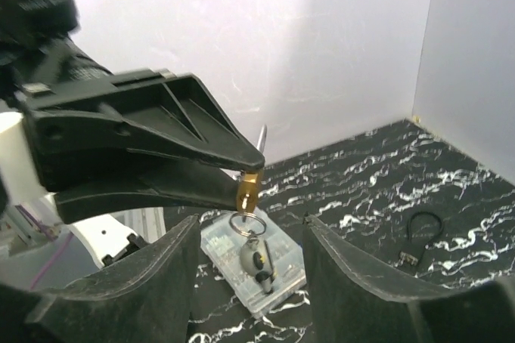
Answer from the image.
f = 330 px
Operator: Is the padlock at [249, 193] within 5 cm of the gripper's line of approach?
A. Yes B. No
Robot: A
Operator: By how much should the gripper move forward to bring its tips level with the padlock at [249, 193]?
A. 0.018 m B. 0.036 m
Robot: B
